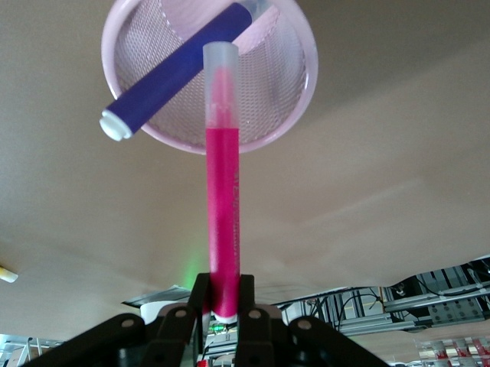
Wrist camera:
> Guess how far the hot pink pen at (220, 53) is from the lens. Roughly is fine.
11 cm.
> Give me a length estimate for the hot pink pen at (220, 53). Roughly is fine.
12 cm.
